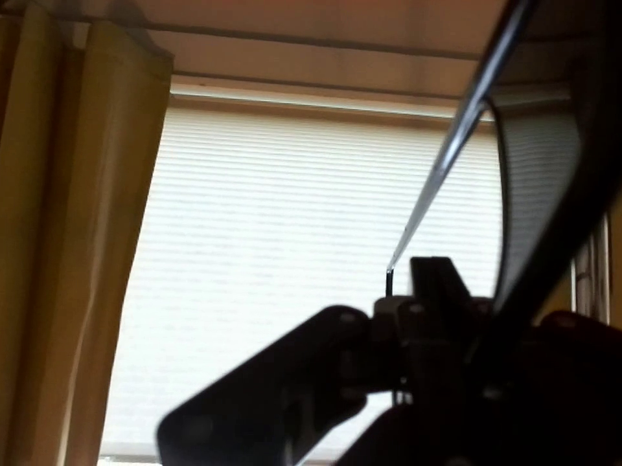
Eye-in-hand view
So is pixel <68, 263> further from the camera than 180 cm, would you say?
no
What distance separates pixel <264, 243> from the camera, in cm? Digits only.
116.1
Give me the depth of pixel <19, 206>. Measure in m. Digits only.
0.986
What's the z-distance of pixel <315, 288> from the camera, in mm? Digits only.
1159
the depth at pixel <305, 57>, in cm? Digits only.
124.4
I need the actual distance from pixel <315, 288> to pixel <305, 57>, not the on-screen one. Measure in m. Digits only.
0.600
